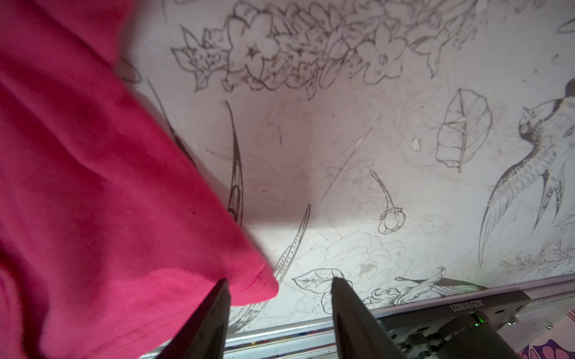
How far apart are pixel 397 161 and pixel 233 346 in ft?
0.577

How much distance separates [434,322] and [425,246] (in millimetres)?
117

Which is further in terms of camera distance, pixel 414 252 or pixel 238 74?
pixel 414 252

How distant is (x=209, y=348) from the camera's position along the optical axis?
75 millimetres

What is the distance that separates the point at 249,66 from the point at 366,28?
0.045 metres

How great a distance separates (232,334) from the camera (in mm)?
151

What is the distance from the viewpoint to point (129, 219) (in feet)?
0.267

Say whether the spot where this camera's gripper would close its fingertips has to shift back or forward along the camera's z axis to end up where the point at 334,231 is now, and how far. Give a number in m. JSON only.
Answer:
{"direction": "forward", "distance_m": 0.027}

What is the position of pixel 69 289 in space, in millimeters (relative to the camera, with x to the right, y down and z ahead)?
(-85, 42, 80)

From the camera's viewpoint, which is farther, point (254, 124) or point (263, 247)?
point (263, 247)

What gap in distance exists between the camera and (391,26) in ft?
0.249

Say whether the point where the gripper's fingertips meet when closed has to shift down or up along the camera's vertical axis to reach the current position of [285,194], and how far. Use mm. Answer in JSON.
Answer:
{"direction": "up", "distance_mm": 42}

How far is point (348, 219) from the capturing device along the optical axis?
12.0 centimetres

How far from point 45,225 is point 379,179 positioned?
0.459 feet

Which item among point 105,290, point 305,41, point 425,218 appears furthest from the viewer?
point 425,218

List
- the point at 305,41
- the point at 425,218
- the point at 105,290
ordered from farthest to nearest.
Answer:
the point at 425,218
the point at 105,290
the point at 305,41

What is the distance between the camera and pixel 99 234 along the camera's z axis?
0.079 meters

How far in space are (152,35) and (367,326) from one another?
0.110m

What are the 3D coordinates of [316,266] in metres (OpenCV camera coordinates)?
(0.023, 0.056, 0.135)

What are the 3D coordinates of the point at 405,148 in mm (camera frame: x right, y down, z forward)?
(63, -13, 104)

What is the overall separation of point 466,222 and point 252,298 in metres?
0.161

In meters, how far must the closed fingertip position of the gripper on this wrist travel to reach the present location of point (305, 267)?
0.041

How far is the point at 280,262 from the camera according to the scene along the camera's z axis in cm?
12.5

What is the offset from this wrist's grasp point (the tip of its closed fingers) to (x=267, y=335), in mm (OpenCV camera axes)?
(-13, 68, 66)

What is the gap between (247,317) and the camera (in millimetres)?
146

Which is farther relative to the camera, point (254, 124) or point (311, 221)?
point (311, 221)

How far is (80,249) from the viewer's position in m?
0.077
